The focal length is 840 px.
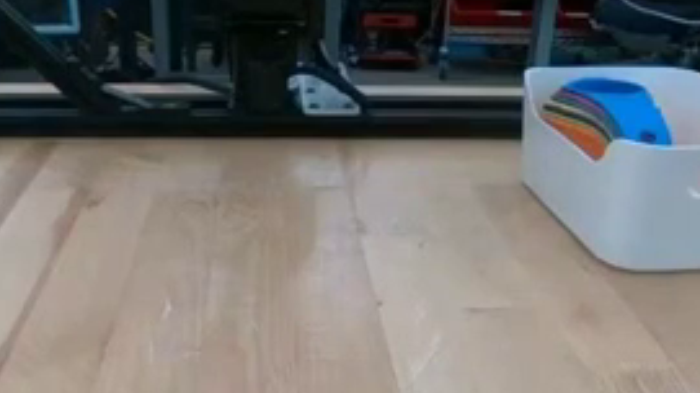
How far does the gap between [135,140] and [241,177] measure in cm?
12.6

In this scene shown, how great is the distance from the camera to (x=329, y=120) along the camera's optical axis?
73.7 cm

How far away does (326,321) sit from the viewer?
0.440 m

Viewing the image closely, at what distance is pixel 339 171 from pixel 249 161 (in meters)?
0.073

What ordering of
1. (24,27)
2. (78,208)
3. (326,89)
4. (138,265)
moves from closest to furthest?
(138,265), (78,208), (24,27), (326,89)

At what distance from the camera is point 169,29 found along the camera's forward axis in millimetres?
2877

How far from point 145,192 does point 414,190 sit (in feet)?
0.646

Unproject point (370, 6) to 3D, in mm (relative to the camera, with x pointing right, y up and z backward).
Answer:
(98, 979, -4536)

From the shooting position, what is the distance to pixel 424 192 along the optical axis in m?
0.626

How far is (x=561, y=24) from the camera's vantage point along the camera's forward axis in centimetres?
408.0

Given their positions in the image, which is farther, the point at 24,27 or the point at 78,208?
the point at 24,27

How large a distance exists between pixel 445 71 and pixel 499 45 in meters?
0.306

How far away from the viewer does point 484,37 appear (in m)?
4.462

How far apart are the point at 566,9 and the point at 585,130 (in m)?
3.711

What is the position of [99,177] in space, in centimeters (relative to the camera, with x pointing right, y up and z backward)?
(-18.9, 1.4, -62.6)

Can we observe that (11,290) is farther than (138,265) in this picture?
No

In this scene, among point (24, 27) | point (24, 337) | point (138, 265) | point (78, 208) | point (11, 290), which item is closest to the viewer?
point (24, 337)

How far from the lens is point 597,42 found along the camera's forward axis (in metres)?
4.070

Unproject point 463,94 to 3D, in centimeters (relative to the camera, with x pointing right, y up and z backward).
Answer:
(10.7, 9.5, -82.6)

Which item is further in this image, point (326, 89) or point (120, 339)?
point (326, 89)

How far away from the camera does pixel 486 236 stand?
55.3 cm

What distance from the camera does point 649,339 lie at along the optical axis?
0.436m

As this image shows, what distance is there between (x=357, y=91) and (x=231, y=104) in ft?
0.382
